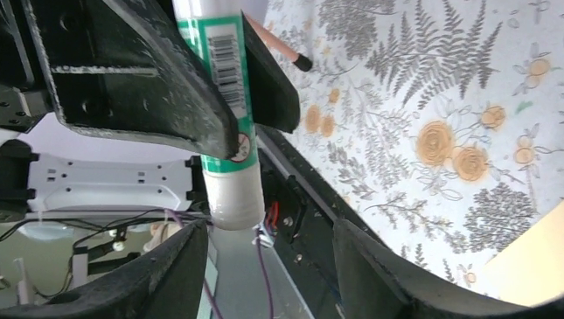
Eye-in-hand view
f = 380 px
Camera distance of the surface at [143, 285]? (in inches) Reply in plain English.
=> The surface at [143, 285] appears at a camera distance of 3.1 in.
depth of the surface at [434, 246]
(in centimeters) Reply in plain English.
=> Looking through the camera, the surface at [434, 246] is about 33.2 cm away.
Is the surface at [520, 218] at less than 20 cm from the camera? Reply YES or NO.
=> NO
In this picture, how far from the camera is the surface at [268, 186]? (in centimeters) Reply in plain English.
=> The surface at [268, 186] sits 59.7 cm from the camera.
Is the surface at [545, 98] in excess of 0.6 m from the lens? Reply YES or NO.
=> NO
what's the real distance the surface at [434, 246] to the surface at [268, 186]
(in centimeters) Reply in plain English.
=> The estimated distance from the surface at [268, 186] to the surface at [434, 246] is 30.9 cm.
